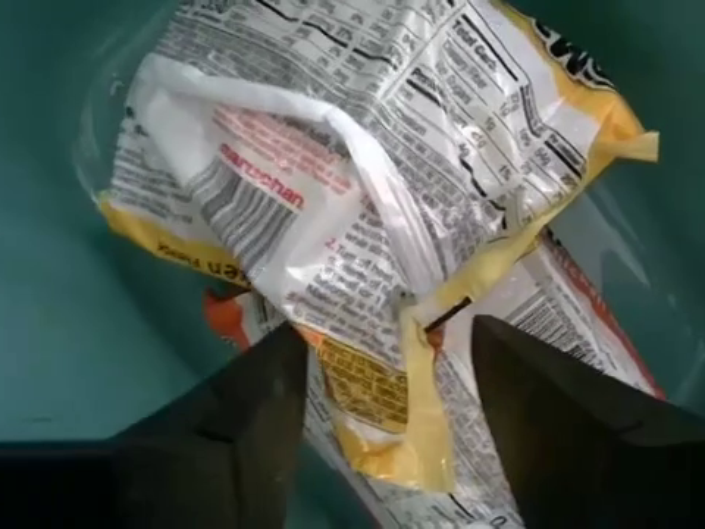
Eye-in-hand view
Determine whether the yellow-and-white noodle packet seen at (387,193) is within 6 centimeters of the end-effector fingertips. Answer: yes
